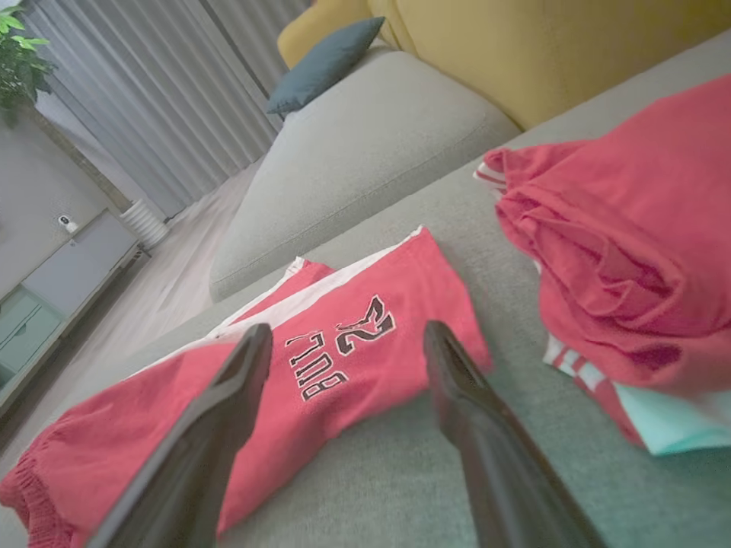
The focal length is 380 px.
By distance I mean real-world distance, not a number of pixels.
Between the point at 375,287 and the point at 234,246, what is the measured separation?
1.622 feet

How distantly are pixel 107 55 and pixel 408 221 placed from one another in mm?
4091

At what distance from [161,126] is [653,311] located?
4.218m

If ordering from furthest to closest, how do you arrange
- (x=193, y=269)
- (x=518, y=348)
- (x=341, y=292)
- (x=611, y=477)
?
(x=193, y=269) > (x=341, y=292) > (x=518, y=348) > (x=611, y=477)

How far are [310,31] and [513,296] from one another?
2.792 meters

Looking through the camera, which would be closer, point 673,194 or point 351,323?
point 673,194

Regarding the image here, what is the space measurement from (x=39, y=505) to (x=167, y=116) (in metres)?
4.023

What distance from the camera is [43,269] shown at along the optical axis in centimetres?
215.4

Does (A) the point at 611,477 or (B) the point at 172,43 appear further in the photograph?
(B) the point at 172,43

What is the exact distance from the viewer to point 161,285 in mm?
2170

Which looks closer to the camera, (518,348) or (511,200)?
(518,348)

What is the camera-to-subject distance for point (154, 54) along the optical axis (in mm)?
3218

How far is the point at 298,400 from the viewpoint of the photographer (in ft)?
0.568

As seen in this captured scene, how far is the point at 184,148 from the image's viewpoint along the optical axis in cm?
365.8

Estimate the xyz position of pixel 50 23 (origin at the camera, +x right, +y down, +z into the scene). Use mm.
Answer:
(-2630, -2106, 3025)

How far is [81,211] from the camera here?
2918 mm

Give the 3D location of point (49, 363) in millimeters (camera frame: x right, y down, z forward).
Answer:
(-2079, 583, 2274)

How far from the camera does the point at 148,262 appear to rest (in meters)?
2.888

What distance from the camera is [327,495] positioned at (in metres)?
0.159

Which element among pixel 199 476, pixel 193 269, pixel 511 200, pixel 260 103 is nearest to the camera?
pixel 199 476

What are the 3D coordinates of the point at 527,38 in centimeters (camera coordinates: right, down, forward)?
(17.7, -25.9, 43.8)

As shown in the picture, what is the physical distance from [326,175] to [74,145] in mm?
3491

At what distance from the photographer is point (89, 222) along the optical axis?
2.667 m
